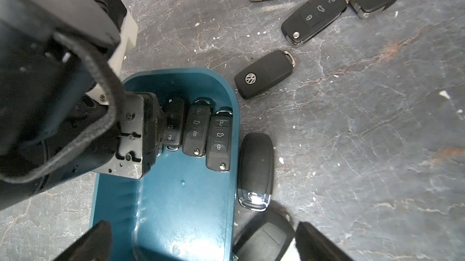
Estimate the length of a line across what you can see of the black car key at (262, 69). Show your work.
Real size ~ 3.5 cm
Edge pixels: (257, 60), (272, 86)
Size in pixels = sqrt((272 - 257)**2 + (86 - 60)**2) = 30 px
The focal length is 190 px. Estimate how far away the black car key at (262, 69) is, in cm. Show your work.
Distance = focal length * real size / size in pixels = 190 * 3.5 / 30 = 22.2 cm
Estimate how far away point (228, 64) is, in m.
0.257
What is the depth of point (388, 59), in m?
0.193
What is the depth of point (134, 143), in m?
0.158
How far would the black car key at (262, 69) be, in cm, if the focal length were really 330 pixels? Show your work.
Distance = focal length * real size / size in pixels = 330 * 3.5 / 30 = 38.5 cm
